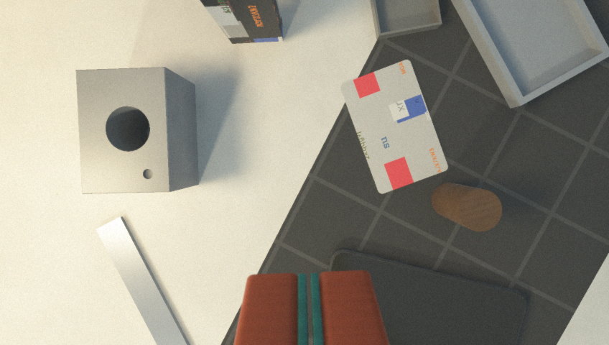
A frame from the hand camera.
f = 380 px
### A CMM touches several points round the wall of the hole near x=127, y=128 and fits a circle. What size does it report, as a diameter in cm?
approximately 3 centimetres

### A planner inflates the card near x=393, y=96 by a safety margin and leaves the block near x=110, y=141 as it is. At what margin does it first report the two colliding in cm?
approximately 11 centimetres

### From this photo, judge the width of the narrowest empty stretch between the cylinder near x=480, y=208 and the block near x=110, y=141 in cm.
approximately 17 centimetres

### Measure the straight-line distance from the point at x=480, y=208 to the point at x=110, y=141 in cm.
approximately 23 centimetres

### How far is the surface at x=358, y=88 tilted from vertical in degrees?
approximately 90 degrees

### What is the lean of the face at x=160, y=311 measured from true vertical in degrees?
approximately 90 degrees

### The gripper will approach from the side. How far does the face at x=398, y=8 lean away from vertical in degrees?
approximately 90 degrees

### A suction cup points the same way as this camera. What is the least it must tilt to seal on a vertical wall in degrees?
approximately 87 degrees

